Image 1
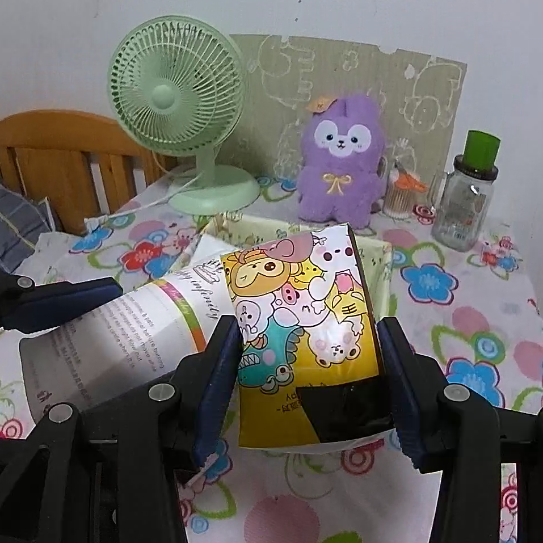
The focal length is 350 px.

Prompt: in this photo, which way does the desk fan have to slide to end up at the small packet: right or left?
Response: Right

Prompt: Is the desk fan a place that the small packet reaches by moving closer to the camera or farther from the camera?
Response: Farther

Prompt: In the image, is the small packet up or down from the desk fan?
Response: Down

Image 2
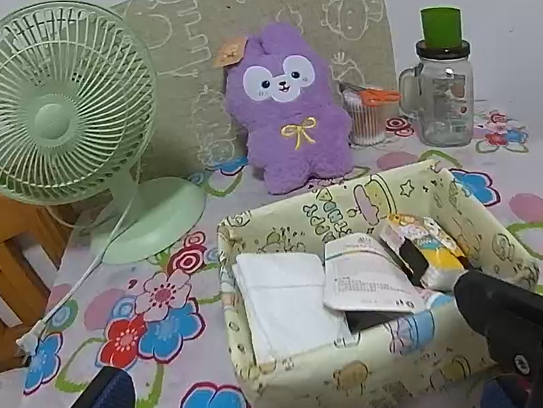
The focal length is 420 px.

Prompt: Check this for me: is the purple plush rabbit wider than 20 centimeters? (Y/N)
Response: N

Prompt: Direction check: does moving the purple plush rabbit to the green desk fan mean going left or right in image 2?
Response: Left

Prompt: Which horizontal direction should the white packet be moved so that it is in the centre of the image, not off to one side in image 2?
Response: Left

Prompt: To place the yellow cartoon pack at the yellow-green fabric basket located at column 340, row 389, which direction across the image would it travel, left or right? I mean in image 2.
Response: Left

